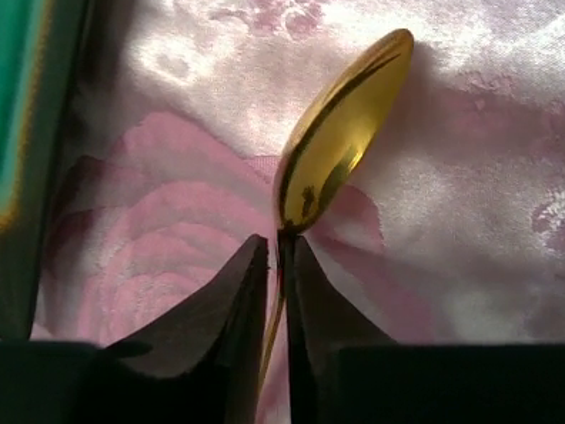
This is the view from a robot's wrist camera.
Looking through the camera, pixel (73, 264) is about 20.1 centimetres away.
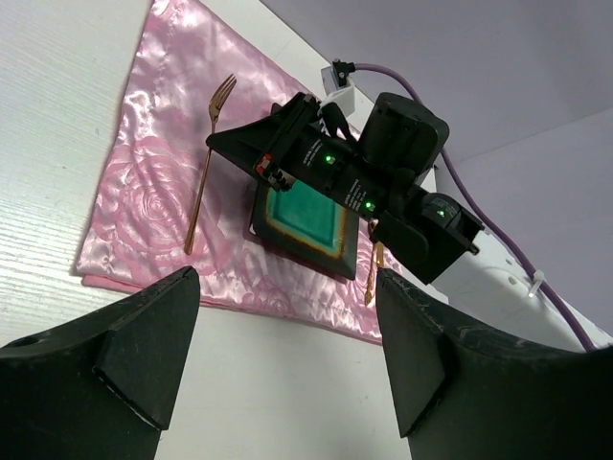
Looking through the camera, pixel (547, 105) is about 80.0 centimetres away.
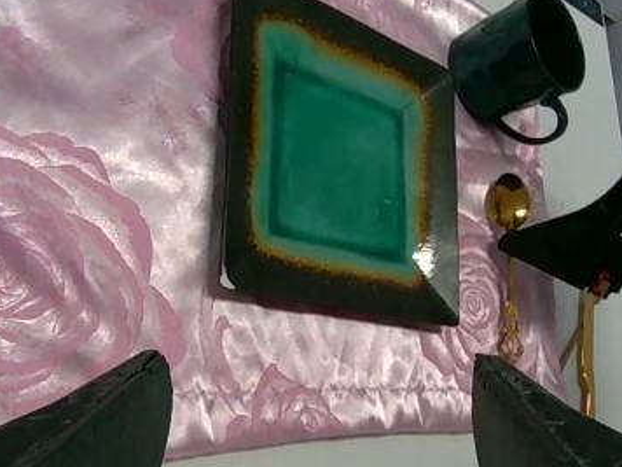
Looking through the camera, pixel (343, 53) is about 49.1 centimetres away.
